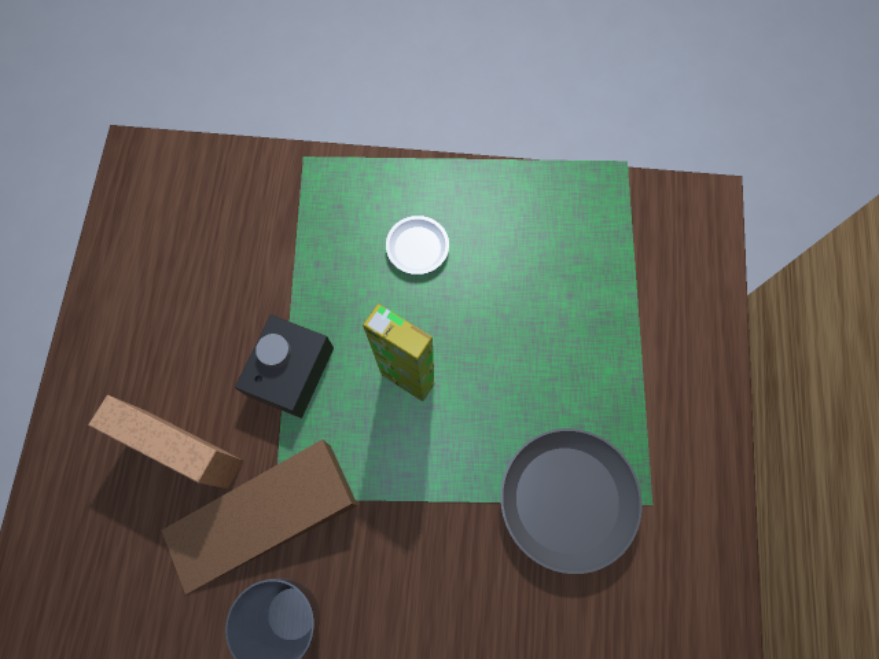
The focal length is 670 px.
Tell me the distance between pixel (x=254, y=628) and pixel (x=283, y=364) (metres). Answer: 0.230 m
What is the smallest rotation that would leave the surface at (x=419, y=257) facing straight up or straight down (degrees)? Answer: 0°
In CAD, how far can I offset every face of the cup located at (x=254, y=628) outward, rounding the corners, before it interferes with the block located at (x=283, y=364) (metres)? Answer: 0.144 m
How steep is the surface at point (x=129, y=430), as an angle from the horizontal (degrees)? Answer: 0°
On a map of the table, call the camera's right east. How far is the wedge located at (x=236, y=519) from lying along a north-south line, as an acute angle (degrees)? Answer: 63°
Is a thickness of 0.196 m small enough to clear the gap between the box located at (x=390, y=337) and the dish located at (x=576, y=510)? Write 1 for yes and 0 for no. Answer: 0
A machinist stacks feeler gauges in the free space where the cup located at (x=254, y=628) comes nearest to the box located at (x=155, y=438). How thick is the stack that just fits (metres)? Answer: 0.095 m
